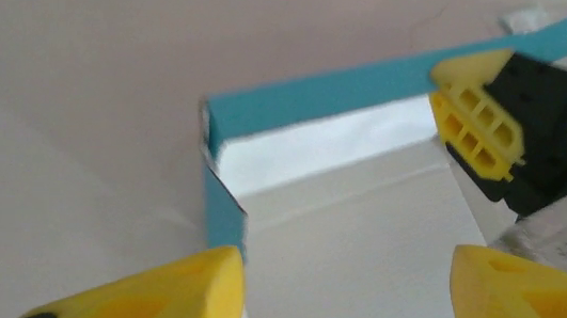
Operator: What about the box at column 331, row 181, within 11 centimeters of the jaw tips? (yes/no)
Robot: No
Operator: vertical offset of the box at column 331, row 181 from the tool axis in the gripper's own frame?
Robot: Down 11.3 centimeters
